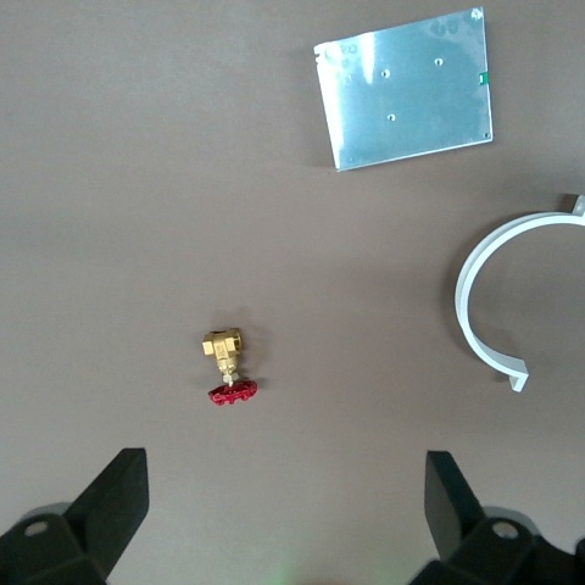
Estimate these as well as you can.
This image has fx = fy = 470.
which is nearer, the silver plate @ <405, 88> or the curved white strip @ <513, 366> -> the silver plate
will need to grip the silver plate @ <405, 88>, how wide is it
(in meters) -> roughly 0.129 meters
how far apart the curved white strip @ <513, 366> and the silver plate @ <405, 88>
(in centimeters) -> roughly 28.6 centimeters
